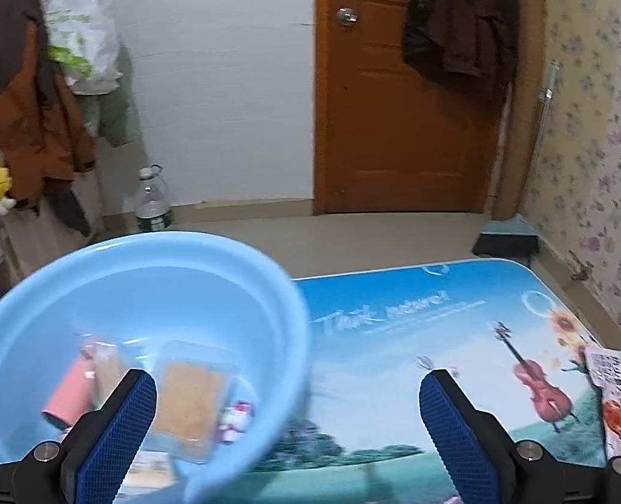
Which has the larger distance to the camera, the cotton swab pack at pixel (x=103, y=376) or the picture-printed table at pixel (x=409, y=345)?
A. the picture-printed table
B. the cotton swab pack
A. the picture-printed table
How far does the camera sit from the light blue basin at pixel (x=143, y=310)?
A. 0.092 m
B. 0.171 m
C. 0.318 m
C. 0.318 m
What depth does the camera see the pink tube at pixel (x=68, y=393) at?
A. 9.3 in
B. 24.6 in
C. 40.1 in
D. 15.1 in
A. 9.3 in
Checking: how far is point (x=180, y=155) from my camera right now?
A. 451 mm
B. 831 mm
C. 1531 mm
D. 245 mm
C. 1531 mm
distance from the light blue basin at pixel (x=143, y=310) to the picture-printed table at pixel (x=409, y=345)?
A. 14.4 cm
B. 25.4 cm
B. 25.4 cm
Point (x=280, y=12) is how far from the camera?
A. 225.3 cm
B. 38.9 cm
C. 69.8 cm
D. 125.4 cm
D. 125.4 cm
